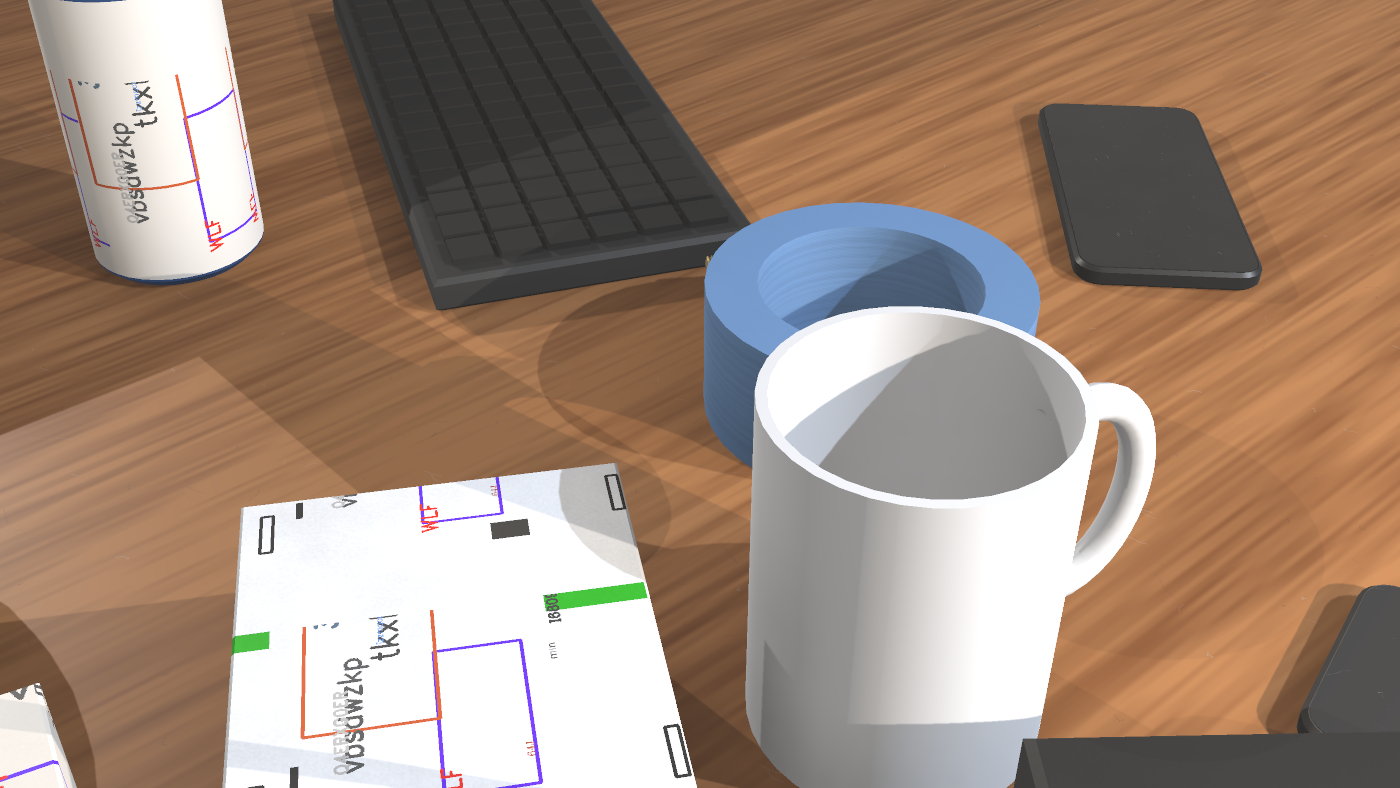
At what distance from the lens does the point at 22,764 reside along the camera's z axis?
310 millimetres

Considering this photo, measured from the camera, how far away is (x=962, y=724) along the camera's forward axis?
1.225 feet

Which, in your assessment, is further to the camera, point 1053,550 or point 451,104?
point 451,104

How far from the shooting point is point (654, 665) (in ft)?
1.132

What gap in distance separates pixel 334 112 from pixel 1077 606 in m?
0.439

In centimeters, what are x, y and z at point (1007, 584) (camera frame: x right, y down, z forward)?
(7.0, 4.3, 34.9)

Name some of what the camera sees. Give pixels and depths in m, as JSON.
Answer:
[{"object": "phone", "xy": [1144, 199], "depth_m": 0.642}, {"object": "mug", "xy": [920, 586], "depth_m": 0.345}]

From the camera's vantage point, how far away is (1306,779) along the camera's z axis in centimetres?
30.4

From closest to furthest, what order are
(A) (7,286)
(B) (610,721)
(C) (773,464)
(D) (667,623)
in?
1. (B) (610,721)
2. (C) (773,464)
3. (D) (667,623)
4. (A) (7,286)

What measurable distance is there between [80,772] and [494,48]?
44.1cm

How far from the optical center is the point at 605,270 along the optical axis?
0.596m

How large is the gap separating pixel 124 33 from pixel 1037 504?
37.1 cm

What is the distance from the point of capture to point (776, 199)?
65.8cm

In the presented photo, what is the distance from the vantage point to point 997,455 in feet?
1.340

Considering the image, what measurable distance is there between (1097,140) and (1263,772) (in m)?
0.430

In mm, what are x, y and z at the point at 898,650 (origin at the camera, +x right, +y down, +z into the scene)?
(46, 60, 357)

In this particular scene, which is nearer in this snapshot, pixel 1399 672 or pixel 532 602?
pixel 532 602

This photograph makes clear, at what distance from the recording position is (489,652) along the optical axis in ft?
1.142
